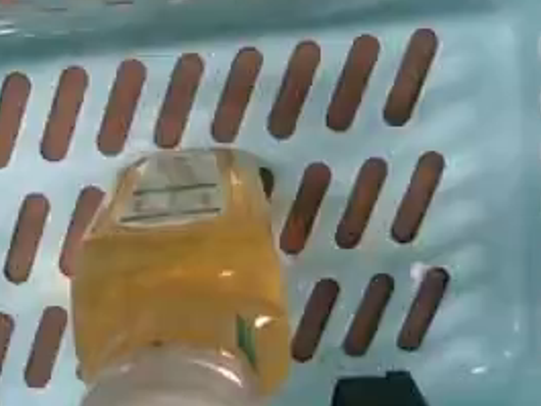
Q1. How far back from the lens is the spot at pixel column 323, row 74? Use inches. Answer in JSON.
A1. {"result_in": 11.6}

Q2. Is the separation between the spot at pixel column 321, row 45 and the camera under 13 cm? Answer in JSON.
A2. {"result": false}

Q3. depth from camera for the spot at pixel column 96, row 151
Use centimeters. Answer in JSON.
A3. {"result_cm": 29.9}

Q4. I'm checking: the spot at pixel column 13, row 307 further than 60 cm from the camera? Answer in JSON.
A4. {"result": false}

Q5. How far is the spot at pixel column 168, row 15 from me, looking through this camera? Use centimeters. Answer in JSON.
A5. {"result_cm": 28.2}

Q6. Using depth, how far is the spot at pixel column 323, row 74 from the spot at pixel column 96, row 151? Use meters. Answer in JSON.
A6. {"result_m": 0.091}

